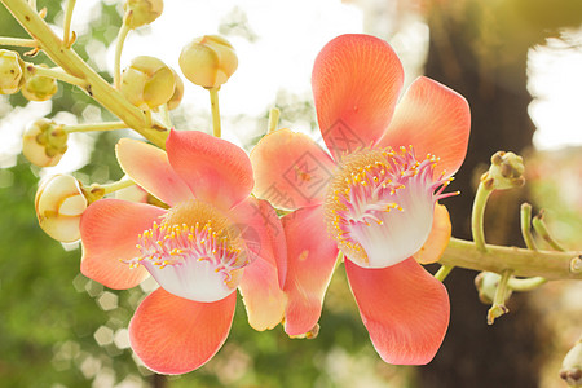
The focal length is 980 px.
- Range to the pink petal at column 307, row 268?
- I'd estimate 30 cm.
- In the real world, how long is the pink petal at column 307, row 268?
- My estimate is 4 cm.
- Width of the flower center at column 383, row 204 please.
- About 3 cm.
